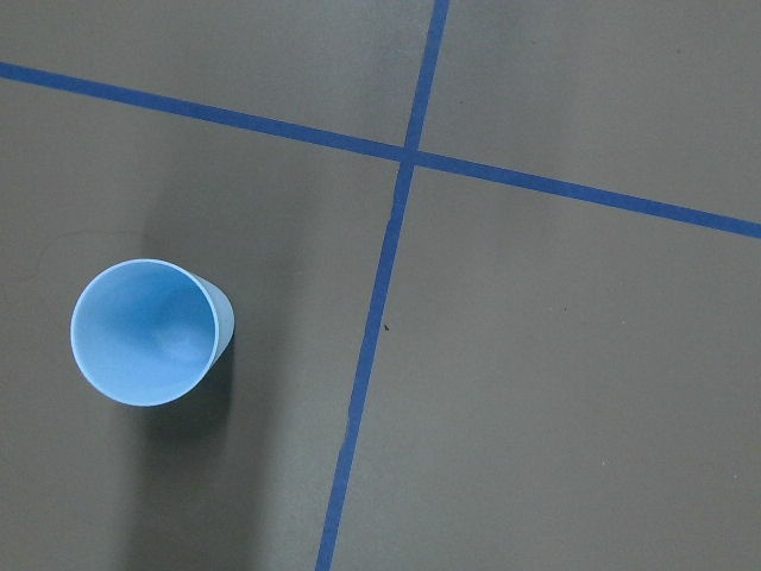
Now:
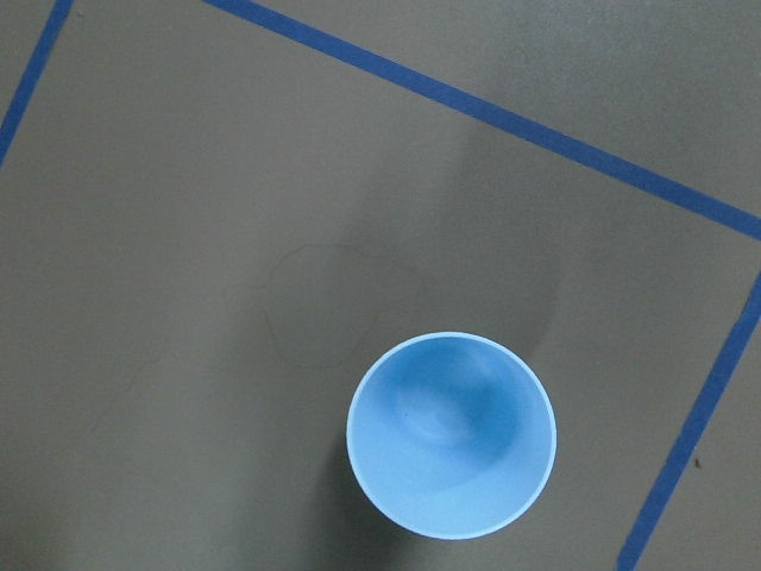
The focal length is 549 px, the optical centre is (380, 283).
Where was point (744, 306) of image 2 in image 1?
[390, 208]
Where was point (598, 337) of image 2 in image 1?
[295, 254]
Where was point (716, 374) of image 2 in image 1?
[383, 260]
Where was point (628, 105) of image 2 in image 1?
[275, 82]
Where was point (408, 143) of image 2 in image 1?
[120, 142]
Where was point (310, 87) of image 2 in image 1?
[34, 115]
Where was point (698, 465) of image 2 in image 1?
[387, 329]
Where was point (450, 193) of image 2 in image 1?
[161, 173]
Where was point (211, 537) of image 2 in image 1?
[39, 484]
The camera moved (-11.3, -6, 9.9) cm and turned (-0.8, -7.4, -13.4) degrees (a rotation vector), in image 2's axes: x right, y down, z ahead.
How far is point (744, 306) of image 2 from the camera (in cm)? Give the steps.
In image 1: (390, 208)
Lens distortion: small
With the camera's turn undone = (390, 208) rotated by (0.8, 7.4, 13.4) degrees = (479, 212)
Parallax in x = 479 - 744 = -265 px
Pixels from centre = 479 - 380 = 99 px
Depth = (focal length · move right - pixels from centre · move ahead) / parallax = (549 · (-11.3) - 99 · 9.9) / (-265) = (-6203.7 - 980.1) / (-265) = -7183.8 / (-265) = 27.1 cm
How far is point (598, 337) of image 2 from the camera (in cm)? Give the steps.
In image 1: (295, 254)
Lens distortion: small
With the camera's turn undone = (295, 254) rotated by (0.8, 7.4, 13.4) degrees = (376, 236)
Parallax in x = 376 - 598 = -222 px
Pixels from centre = 376 - 380 = -4 px
Depth = (focal length · move right - pixels from centre · move ahead) / parallax = (549 · (-11.3) - (-4) · 9.9) / (-222) = (-6203.7 - (-39.6)) / (-222) = -6164.1 / (-222) = 27.8 cm
